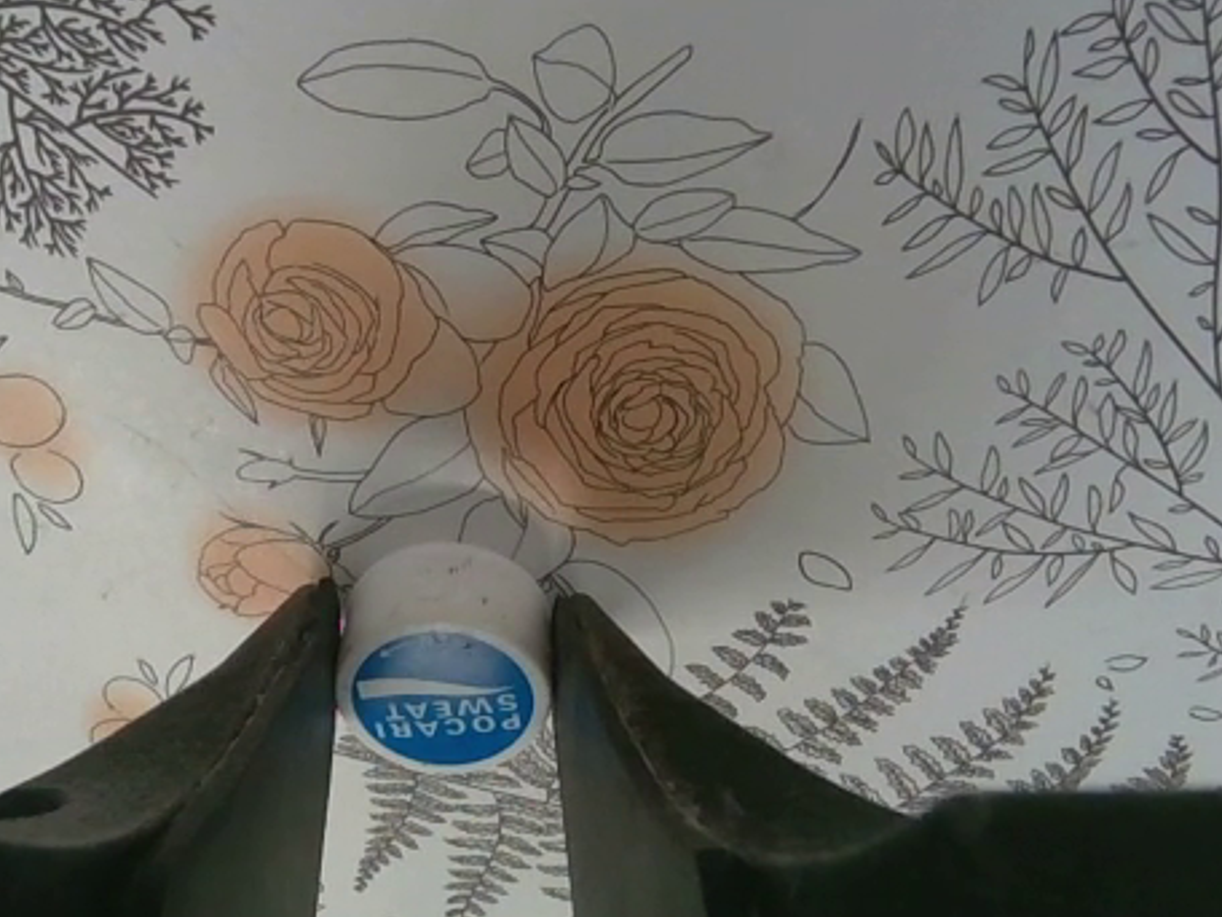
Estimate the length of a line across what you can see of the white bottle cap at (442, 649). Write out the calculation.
Real span: about 3.1 cm
Endpoints: (442, 545), (442, 770)
Apparent span = 770 - 545 = 225 px
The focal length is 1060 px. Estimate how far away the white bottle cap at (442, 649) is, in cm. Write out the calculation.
Depth = focal length * real span / apparent span = 1060 * 3.1 / 225 = 14.6 cm
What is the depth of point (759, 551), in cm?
14.2
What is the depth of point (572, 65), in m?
0.110
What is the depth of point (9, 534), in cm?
15.0
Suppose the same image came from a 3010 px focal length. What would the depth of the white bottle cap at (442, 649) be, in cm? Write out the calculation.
Depth = focal length * real span / apparent span = 3010 * 3.1 / 225 = 41.5 cm
